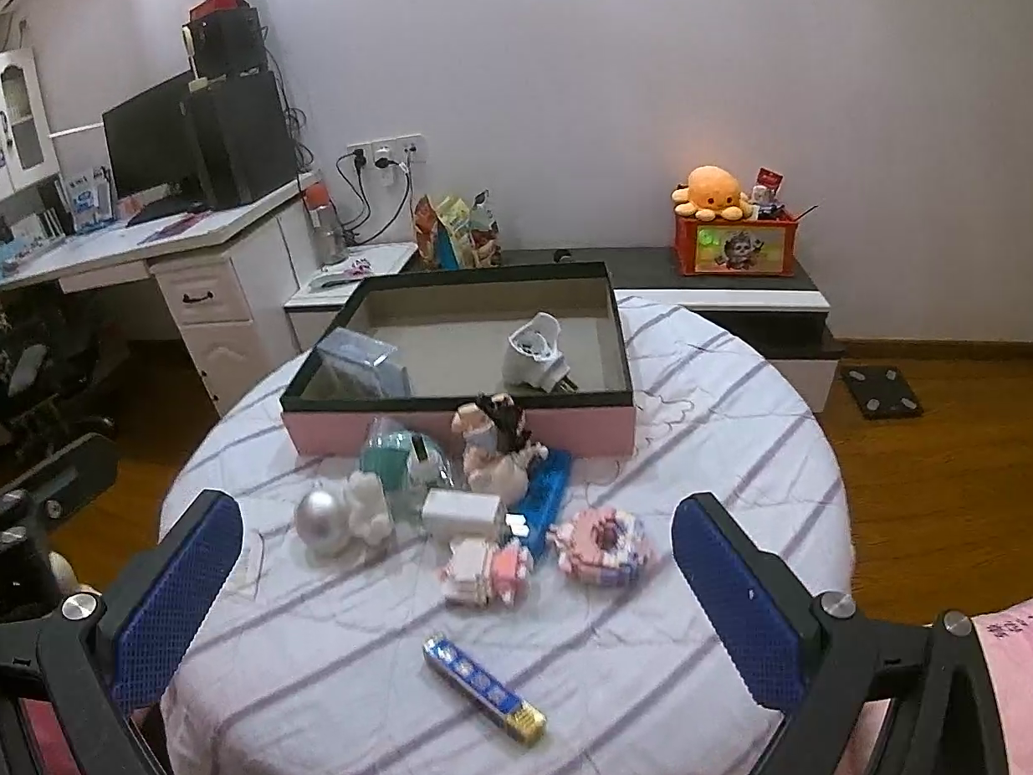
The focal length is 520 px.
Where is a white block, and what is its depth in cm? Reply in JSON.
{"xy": [457, 511], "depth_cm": 31.4}
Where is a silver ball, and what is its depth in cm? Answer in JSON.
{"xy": [323, 519], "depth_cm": 32.8}
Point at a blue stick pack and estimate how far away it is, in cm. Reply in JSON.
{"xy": [483, 691], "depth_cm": 22.4}
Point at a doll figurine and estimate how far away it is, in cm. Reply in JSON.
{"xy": [498, 440], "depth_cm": 35.0}
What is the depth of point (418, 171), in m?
1.525
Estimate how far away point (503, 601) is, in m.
0.280
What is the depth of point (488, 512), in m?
0.308
